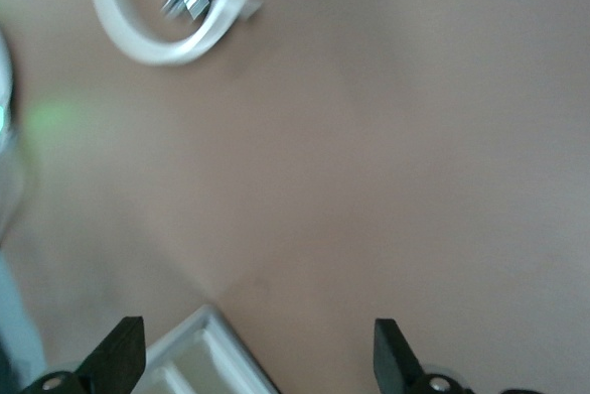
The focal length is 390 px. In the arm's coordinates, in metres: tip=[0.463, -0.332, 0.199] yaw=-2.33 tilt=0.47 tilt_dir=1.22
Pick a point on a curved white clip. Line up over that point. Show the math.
Curved white clip: at (125, 27)
Going straight down, the gripper lands at: (369, 205)
Error right in the picture ~ -0.248 m
Error up in the picture ~ 0.164 m
Picture right, in the arm's axes = (cos(yaw), sin(yaw)) = (cos(-2.33), sin(-2.33)) = (-0.688, -0.725)
Picture up, in the arm's axes = (-sin(yaw), cos(yaw)) = (0.725, -0.688)
Move = error right * picture right + error up * picture up = -0.248 * (-0.688, -0.725) + 0.164 * (0.725, -0.688) = (0.290, 0.067) m
Goal = tip + move = (0.463, -0.332) + (0.290, 0.067) = (0.753, -0.265) m
Distance to move = sqrt(0.290**2 + 0.067**2) = 0.298 m
Lined up before moving (within 0.02 m)? 0.298 >= 0.02, so no
